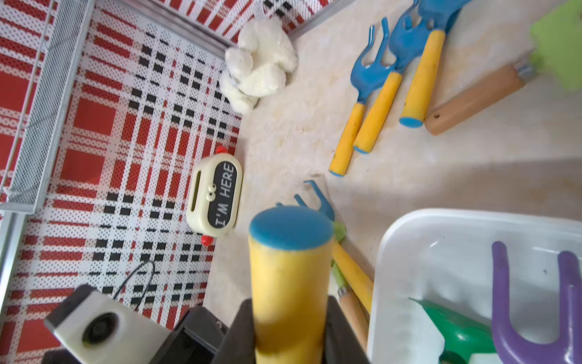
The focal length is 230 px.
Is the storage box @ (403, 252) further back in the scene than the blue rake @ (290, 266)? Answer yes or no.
Yes.
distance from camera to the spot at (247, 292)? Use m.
0.508 m.
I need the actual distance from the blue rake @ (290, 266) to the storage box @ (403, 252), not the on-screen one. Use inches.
8.3 in.
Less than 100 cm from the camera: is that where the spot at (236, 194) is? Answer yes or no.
Yes.
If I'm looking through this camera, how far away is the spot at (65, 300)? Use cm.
16.1 cm.
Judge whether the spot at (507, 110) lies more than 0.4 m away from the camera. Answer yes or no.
No.
